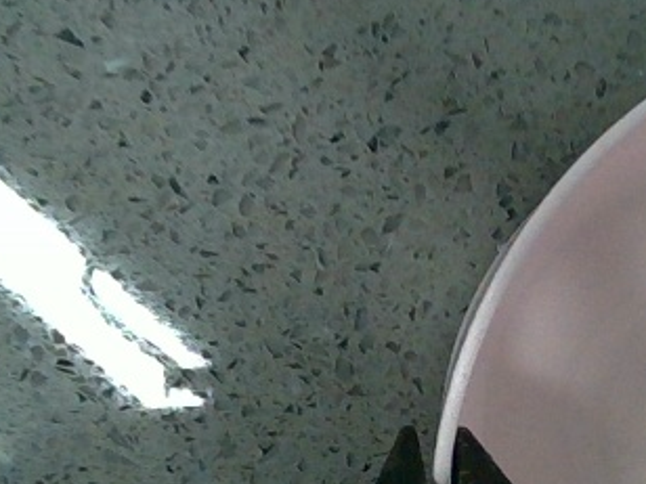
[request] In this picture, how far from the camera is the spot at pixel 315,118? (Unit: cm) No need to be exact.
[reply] That's 14cm.
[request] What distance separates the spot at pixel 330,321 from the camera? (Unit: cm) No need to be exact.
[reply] It's 14cm away.
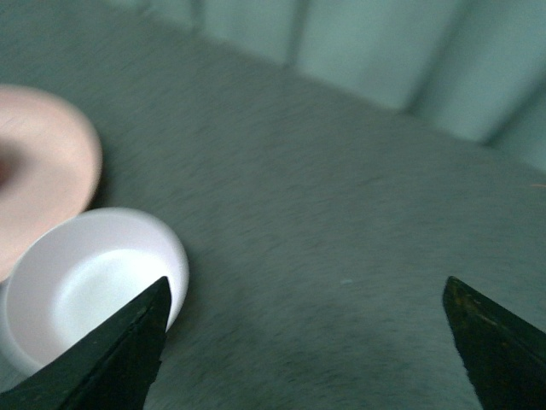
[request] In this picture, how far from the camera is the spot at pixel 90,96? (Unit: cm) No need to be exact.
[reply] That's 41cm.
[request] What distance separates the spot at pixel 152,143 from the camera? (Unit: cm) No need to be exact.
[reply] It's 38cm away.
